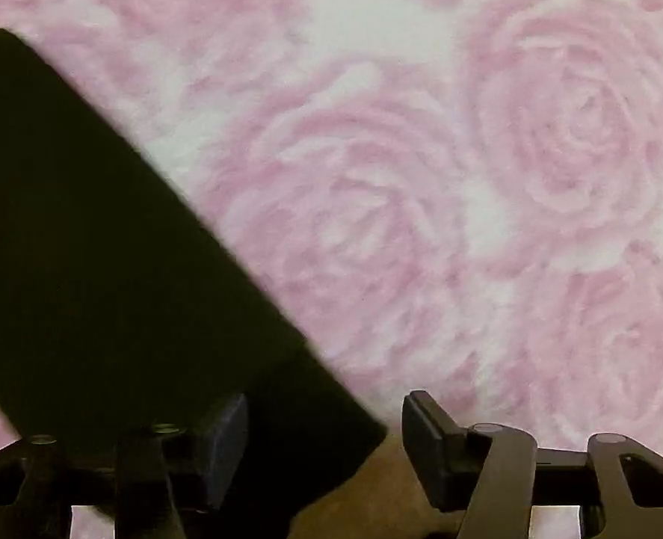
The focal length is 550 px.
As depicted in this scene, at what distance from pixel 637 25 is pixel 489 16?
0.096 metres

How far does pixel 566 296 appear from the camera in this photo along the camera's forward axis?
23.3 centimetres

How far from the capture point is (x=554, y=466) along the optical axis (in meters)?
0.089

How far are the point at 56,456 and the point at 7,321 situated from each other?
0.144 metres

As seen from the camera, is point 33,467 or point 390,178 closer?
point 33,467

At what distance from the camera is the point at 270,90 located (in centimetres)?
22.1

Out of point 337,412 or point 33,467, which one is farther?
point 337,412

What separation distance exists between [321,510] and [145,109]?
0.179m

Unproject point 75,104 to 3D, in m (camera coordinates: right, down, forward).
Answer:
(-0.107, -0.070, 0.208)

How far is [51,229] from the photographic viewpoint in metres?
0.205

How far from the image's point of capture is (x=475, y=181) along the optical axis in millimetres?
231

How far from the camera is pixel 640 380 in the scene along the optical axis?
23.4 centimetres

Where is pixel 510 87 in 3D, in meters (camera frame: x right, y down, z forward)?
(0.083, -0.083, 0.237)

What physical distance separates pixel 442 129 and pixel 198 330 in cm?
13.2

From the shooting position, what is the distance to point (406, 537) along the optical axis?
217 millimetres

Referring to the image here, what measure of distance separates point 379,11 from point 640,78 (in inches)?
5.65

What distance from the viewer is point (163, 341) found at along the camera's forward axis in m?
0.209

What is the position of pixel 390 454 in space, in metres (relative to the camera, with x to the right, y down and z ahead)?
(0.025, 0.076, 0.219)

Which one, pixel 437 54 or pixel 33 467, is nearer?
pixel 33 467

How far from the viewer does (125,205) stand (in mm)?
210

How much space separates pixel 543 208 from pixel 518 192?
1.4 cm
